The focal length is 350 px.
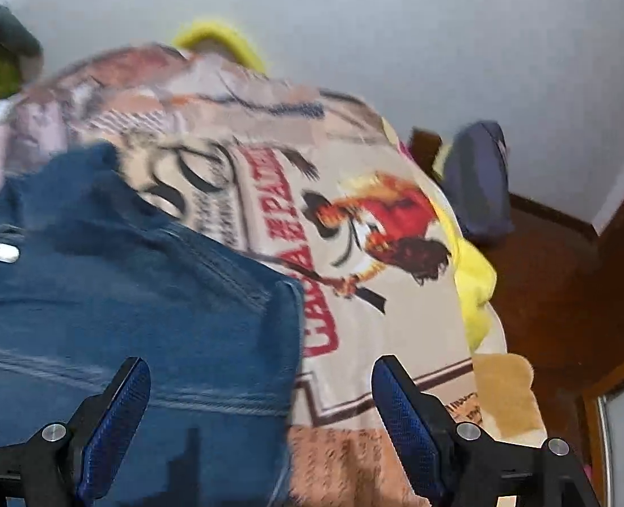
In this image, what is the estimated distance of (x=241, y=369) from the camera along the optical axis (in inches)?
7.90

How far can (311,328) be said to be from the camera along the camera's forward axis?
261mm

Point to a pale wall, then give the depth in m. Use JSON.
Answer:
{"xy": [427, 26], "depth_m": 1.047}

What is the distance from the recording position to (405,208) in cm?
38.6

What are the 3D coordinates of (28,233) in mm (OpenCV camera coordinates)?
(-232, -19, 218)

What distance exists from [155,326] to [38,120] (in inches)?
19.15

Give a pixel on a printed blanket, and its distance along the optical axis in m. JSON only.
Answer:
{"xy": [399, 338], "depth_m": 0.270}

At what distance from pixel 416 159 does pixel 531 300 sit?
0.837m

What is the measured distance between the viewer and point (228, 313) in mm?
228

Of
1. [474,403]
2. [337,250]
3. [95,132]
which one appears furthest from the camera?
[95,132]

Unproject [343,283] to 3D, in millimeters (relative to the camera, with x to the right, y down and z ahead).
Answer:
(27, 25, 297)

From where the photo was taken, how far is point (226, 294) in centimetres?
23.7

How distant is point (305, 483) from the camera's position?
7.38 inches

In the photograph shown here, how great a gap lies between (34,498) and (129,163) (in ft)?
1.127

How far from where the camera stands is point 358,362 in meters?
0.250

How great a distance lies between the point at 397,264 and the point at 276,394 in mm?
178

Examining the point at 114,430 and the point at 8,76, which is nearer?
the point at 114,430

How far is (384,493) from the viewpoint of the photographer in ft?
0.609

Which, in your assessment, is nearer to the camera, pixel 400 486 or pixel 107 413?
pixel 107 413
